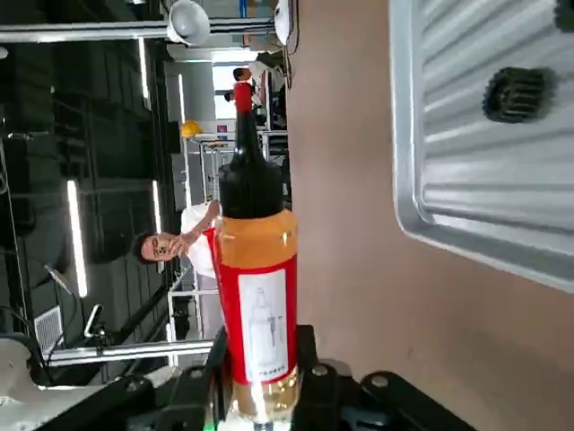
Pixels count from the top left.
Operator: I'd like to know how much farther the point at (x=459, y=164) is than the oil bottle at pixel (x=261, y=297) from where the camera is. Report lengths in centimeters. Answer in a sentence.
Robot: The point at (x=459, y=164) is farther by 7.6 centimetres.
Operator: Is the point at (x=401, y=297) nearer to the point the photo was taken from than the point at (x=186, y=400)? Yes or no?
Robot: no
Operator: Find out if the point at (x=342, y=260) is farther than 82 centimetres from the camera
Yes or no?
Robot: no
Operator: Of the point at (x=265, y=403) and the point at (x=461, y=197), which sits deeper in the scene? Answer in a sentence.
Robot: That's the point at (x=461, y=197).
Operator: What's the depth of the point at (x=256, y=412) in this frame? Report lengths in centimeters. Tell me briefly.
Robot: 13.3 centimetres from the camera.
